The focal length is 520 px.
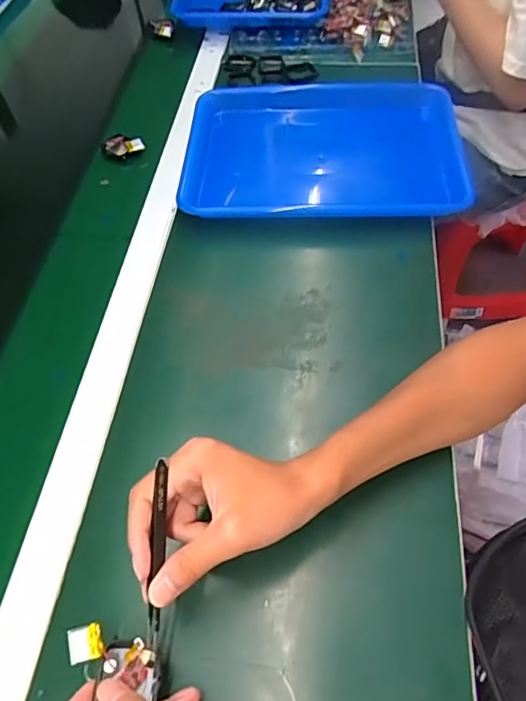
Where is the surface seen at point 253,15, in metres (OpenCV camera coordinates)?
(-0.015, -0.514, 0.805)

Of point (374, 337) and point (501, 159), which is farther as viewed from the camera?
point (501, 159)

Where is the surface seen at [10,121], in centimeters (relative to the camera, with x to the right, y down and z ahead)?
(-113.5, -103.1, 236.3)

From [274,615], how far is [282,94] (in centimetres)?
63.0

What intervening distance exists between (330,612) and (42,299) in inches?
16.76

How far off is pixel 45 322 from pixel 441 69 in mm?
767

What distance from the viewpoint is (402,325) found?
1.701 feet

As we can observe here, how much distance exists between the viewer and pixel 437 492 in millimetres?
413

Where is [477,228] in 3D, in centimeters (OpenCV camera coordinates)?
(43.6, -24.8, 106.4)

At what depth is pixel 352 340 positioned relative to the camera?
19.97 inches

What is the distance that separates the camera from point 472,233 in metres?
1.078

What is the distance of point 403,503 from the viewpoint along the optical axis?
410mm

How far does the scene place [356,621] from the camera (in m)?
0.372

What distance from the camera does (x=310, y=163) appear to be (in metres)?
0.656

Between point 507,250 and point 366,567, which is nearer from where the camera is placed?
point 366,567

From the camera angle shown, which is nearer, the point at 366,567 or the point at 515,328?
the point at 366,567

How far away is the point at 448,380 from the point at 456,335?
0.696m

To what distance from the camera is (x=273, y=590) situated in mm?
382

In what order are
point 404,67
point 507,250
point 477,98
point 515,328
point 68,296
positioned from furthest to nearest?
point 507,250 > point 477,98 > point 404,67 > point 68,296 > point 515,328

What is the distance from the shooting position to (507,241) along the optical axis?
54.19 inches

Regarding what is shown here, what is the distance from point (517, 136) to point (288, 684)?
0.890 metres

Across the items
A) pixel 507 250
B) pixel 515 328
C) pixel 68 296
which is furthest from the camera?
pixel 507 250

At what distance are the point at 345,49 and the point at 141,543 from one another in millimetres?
753
